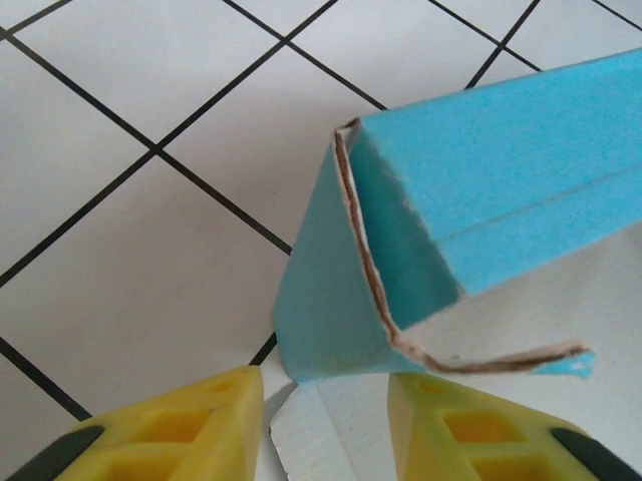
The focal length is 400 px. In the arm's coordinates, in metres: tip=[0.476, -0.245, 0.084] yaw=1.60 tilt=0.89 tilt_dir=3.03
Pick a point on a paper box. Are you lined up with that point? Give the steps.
Paper box: at (444, 200)
Spot straight below the gripper: (325, 387)
Offset right in the image ≈ 0.007 m
Offset up in the image ≈ 0.019 m
Image right, in the arm's axes = (cos(yaw), sin(yaw)) = (cos(1.60), sin(1.60)) = (-0.029, 1.000)
Image up, in the arm's axes = (-sin(yaw), cos(yaw)) = (-1.000, -0.029)
Move = offset right × image right + offset up × image up = 0.007 × (-0.029, 1.000) + 0.019 × (-1.000, -0.029) = (-0.019, 0.006) m
Goal = tip + move = (0.476, -0.245) + (-0.019, 0.006) = (0.457, -0.239) m
Length of the move = √((-0.019)² + 0.006²) = 0.01992 m
Lined up (within 0.02 m)? 0.01992 < 0.02, so yes
